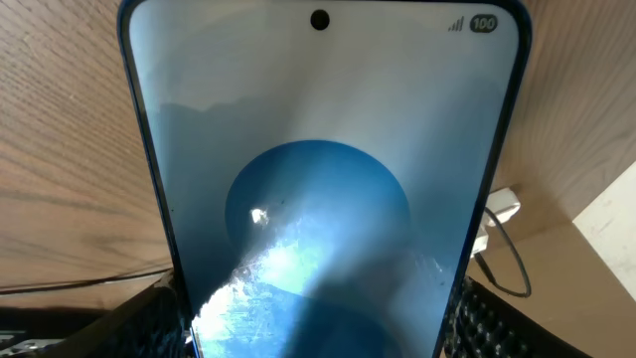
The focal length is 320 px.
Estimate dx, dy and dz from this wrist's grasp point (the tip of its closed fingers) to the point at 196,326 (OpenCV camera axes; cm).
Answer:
(-3.6, 1.0, 0.1)

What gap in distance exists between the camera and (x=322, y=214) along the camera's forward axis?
78 mm

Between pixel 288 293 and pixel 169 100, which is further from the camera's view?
pixel 288 293

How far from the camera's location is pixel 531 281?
72.5 cm

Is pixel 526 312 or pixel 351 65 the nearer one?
pixel 351 65

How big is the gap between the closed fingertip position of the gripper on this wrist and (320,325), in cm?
0.9

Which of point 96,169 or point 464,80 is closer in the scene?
point 464,80

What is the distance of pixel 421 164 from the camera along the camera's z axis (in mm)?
72

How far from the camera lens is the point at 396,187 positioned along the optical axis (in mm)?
75

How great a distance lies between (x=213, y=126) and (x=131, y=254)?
273mm

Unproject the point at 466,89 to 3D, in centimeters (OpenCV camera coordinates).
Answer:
(2.9, -1.8, 6.5)

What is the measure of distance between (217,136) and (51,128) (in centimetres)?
14.1

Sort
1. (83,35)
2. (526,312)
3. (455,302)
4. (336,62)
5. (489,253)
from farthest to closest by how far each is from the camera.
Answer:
1. (489,253)
2. (526,312)
3. (83,35)
4. (455,302)
5. (336,62)

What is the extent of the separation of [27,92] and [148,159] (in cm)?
11.4

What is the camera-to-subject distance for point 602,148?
0.396m

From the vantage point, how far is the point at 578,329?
660mm

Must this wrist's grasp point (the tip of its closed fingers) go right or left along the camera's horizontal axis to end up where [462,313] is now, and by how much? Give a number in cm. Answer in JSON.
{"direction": "right", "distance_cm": 4.1}

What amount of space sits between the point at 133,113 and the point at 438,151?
0.156m

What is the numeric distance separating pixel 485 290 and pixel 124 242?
0.276m

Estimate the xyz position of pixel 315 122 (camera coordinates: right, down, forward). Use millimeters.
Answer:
(-1, -12, 69)

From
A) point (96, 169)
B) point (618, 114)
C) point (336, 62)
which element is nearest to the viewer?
point (336, 62)

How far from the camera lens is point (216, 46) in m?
0.063

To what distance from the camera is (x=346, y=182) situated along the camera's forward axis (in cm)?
7.5

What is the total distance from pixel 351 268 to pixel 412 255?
1.6 centimetres

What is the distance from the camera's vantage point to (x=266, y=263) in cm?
8.5

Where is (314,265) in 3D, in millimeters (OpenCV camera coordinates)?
(-2, 22, 85)

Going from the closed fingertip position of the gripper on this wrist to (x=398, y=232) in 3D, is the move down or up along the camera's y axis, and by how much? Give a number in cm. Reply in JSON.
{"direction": "up", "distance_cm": 2.1}
